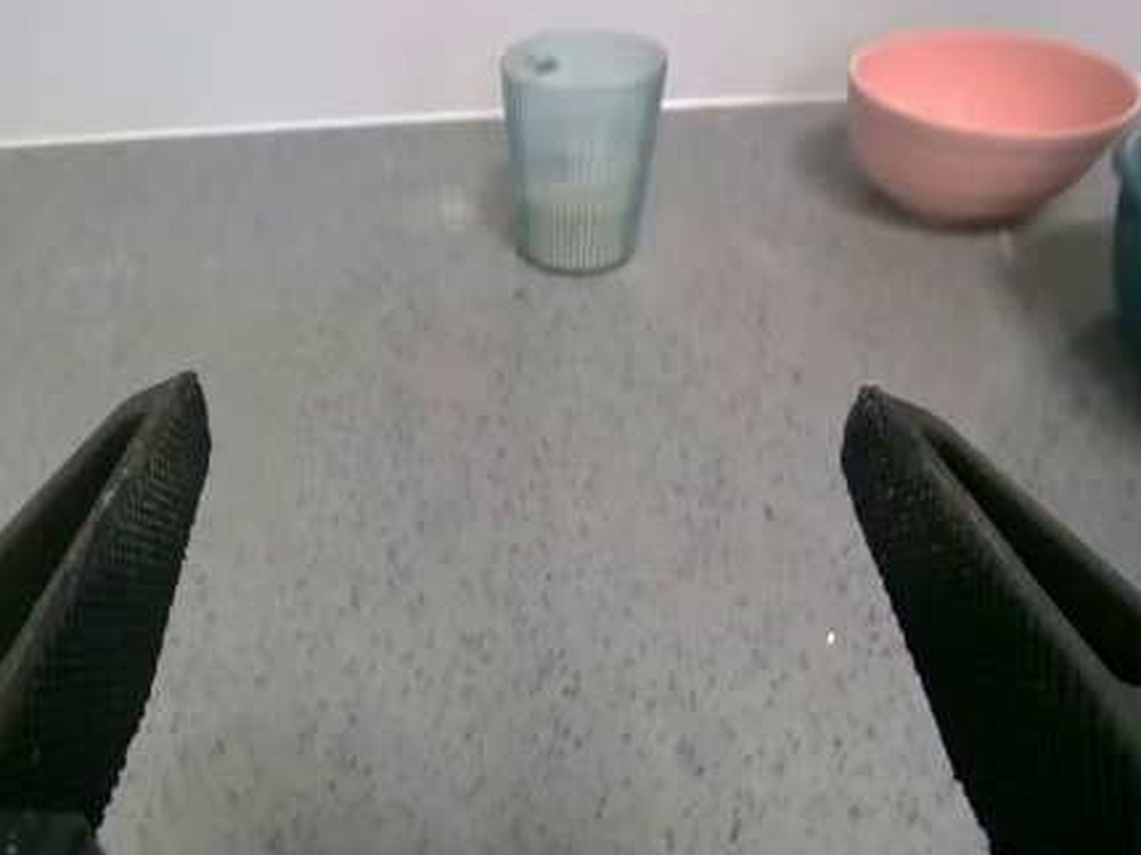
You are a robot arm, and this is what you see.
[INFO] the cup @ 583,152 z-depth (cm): 43.0
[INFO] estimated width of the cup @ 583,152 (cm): 7.4
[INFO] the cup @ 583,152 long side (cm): 13.5
